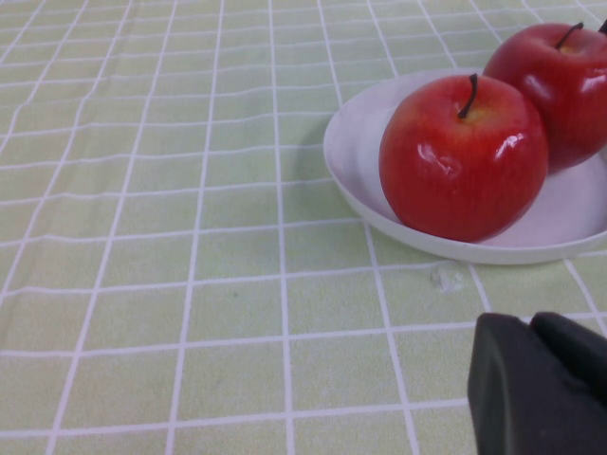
Looking at this photo, is point [328, 328] or point [56, 266] farther from where the picture was taken? Answer in a sentence.
Point [56, 266] is more distant.
depth of the apples located at [464, 156]
Tell me briefly.
Estimated at 25.9 centimetres.
What distance is point [45, 74] from the camera at? Answer in a sentence.
It's about 49.9 centimetres away.
Taking 140 centimetres as the threshold, is point [261, 14] beyond it from the camera? True or false?
False.
So how far away from us is point [458, 247] in this picture? Tell me briefly.
Somewhere near 28.4 centimetres.
